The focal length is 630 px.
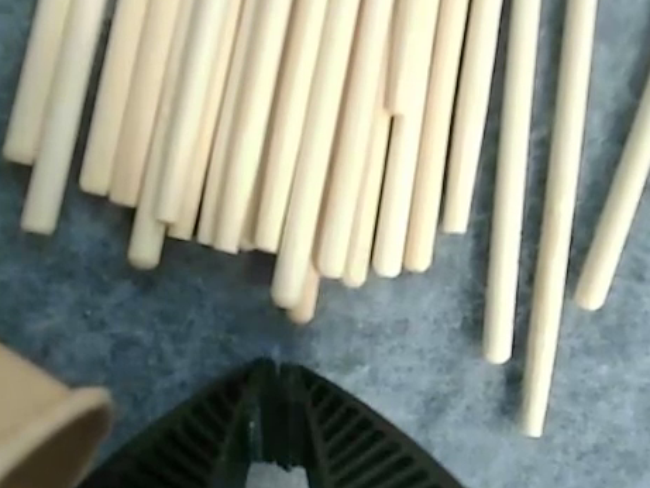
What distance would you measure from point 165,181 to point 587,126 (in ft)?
0.327

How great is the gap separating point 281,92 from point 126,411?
7.5cm

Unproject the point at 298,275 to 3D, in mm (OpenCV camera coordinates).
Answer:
(-5, 6, 128)

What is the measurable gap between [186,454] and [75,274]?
5.3cm

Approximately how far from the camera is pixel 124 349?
0.444 ft

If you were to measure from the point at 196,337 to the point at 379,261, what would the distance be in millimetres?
43

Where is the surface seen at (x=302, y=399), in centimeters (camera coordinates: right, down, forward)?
(-0.4, 2.9, 11.6)

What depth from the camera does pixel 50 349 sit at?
13.3 cm

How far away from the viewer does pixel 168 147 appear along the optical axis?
12.8cm

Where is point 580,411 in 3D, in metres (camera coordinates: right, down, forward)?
(0.059, 0.039, 0.148)

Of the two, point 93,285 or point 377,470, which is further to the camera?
point 93,285

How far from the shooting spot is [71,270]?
0.135 m

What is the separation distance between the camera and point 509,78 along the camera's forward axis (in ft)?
0.486

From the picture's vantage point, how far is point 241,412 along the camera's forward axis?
0.109m

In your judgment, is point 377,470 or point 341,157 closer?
point 377,470

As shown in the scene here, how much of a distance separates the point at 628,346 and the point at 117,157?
0.404 ft

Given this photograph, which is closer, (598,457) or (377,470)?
(377,470)

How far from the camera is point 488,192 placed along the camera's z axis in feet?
0.493

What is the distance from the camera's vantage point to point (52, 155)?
0.419ft

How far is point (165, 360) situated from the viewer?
0.136m

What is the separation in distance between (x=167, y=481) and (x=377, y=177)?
0.246 feet
